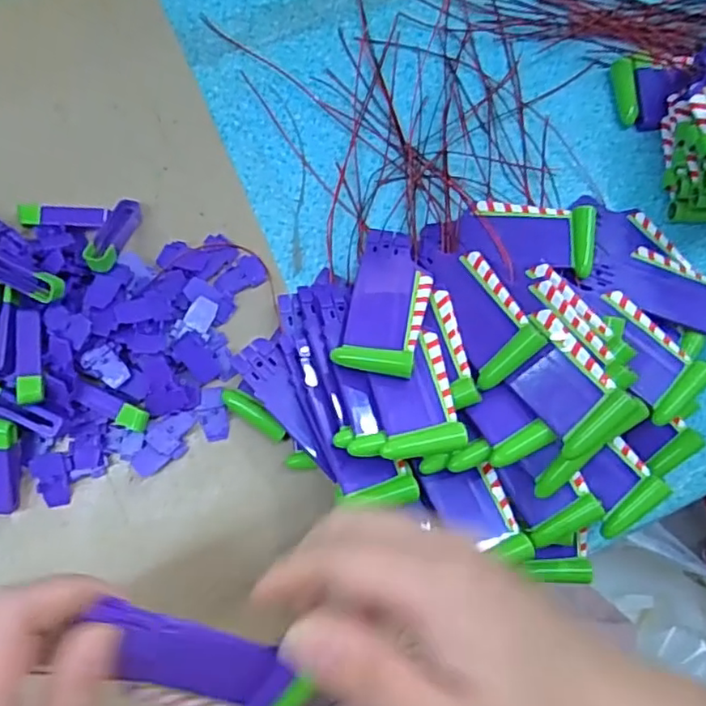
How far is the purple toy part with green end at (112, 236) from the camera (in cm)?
31.0
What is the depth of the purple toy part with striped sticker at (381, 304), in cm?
30.6
